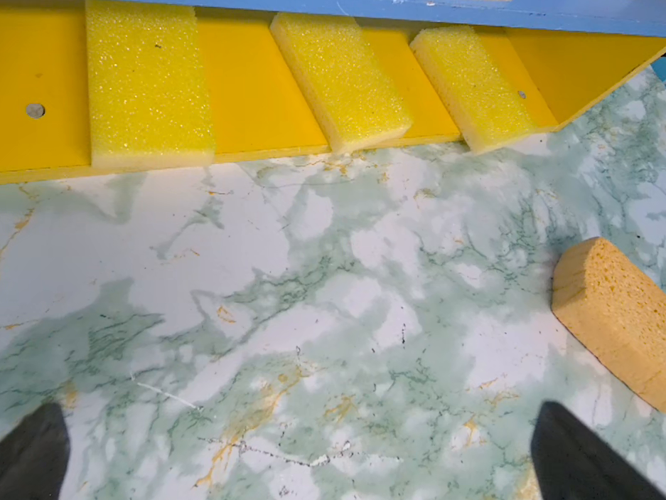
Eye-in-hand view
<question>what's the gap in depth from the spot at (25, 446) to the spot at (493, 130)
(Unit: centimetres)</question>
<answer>About 31.8 cm further away.</answer>
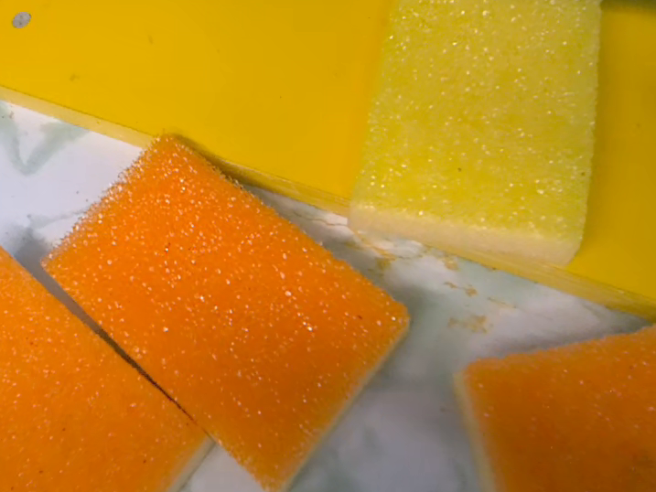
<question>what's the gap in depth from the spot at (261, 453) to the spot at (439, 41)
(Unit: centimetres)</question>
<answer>About 5.3 cm further away.</answer>
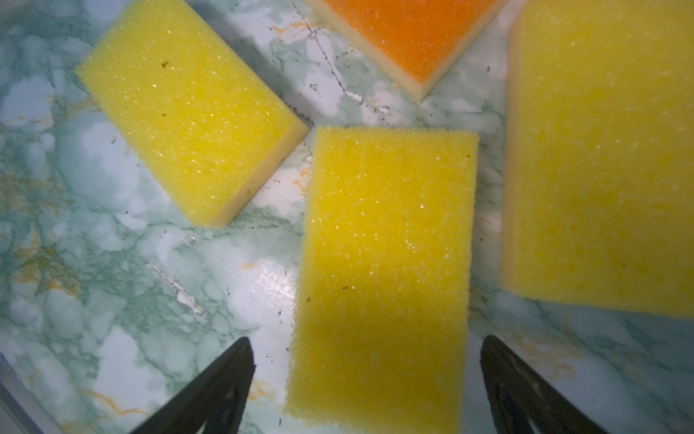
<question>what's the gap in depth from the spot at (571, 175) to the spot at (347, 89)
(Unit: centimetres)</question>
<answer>About 4.0 cm further away.</answer>
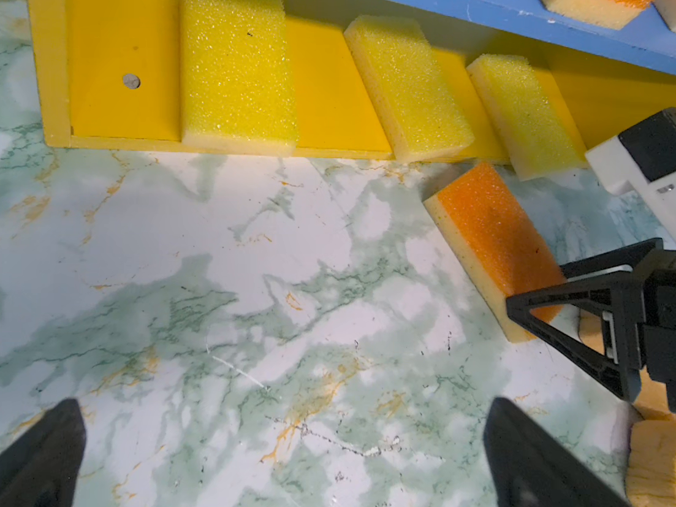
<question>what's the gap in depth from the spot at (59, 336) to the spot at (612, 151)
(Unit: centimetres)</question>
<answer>About 8.0 cm further away.</answer>
